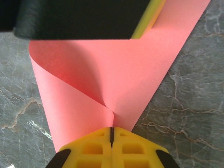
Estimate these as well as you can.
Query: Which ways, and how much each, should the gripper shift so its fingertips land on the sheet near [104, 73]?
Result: Left by 0.6 cm, up by 3.7 cm and forward by 1.9 cm
